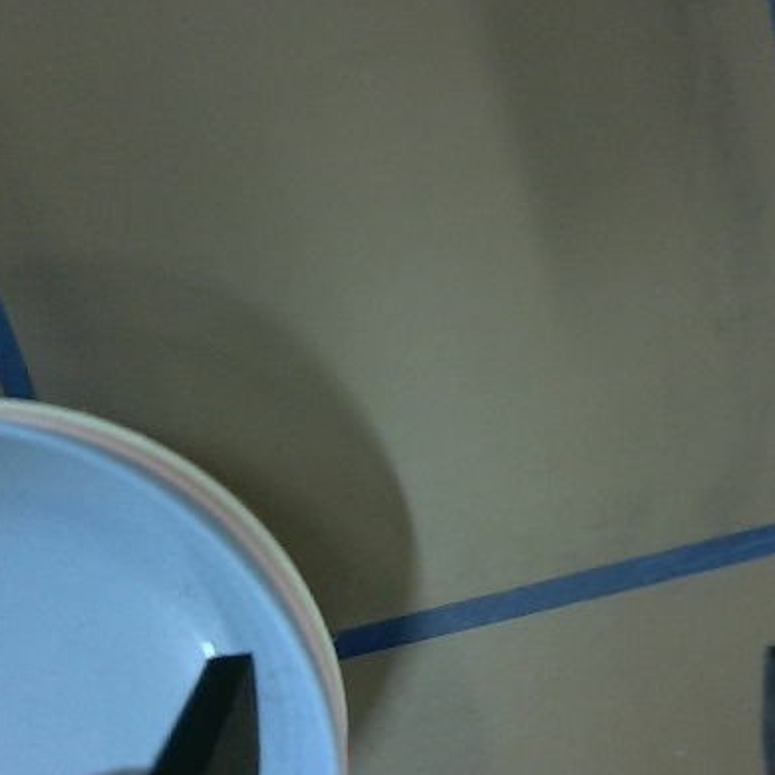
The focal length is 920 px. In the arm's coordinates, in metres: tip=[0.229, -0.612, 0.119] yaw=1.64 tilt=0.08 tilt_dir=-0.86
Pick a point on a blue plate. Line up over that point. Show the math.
Blue plate: at (16, 626)
Spot straight below the gripper: (502, 473)
Error right in the image: about -0.154 m
Error up in the image: about -0.048 m
Image right, in the arm's axes = (cos(yaw), sin(yaw)) = (cos(1.64), sin(1.64)) = (-0.069, 0.998)
Image up, in the arm's axes = (-sin(yaw), cos(yaw)) = (-0.998, -0.069)
Move = error right * image right + error up * image up = -0.154 * (-0.069, 0.998) + (-0.048) * (-0.998, -0.069) = (0.059, -0.150) m
New position = tip + move = (0.229, -0.612) + (0.059, -0.150) = (0.288, -0.762) m
Length of the move = sqrt(0.059^2 + (-0.150)^2) = 0.161 m
Lined up already (within 0.02 m)? 0.161 >= 0.02, so no
